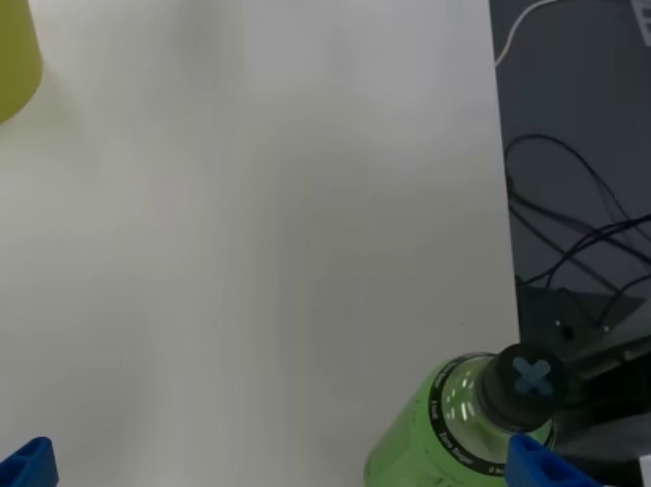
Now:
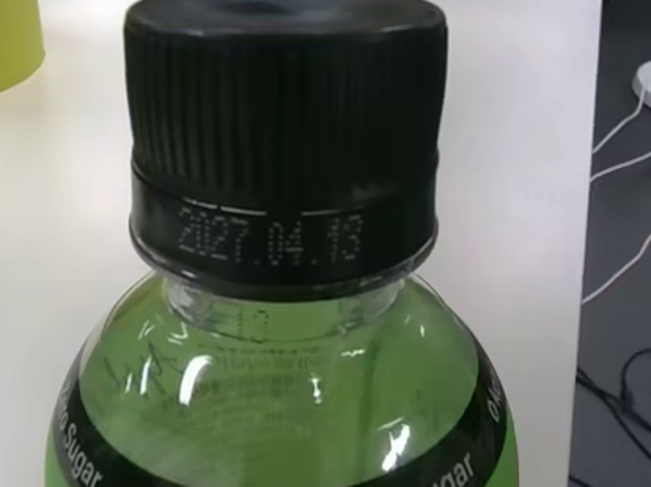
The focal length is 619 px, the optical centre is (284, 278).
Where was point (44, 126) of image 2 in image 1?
[82, 136]
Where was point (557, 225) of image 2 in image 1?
[480, 144]
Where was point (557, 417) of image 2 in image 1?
[504, 288]
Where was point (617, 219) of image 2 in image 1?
hidden
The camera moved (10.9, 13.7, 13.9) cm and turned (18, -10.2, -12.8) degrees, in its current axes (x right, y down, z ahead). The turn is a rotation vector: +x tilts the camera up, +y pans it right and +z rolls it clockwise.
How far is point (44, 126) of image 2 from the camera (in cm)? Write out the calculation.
In image 1: (82, 136)
Lens distortion: small
Corrected for the turn = (82, 136) rotated by (-18, 10.2, 12.8) degrees = (215, 307)
Disparity in y = 307 - 126 = 181 px
Pixels from centre = 307 - 278 = 29 px
Depth = (focal length * move down - pixels from centre * move ahead) / disparity = (619 * 13.7 - 29 * 13.9) / 181 = (8480.3 - 403.1) / 181 = 8077.2 / 181 = 44.6 cm
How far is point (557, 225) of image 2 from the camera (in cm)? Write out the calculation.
In image 1: (480, 144)
Lens distortion: small
Corrected for the turn = (480, 144) rotated by (-18, 10.2, 12.8) degrees = (613, 400)
Disparity in y = 400 - 225 = 175 px
Pixels from centre = 400 - 278 = 122 px
Depth = (focal length * move down - pixels from centre * move ahead) / disparity = (619 * 13.7 - 122 * 13.9) / 175 = (8480.3 - 1695.8) / 175 = 6784.5 / 175 = 38.8 cm
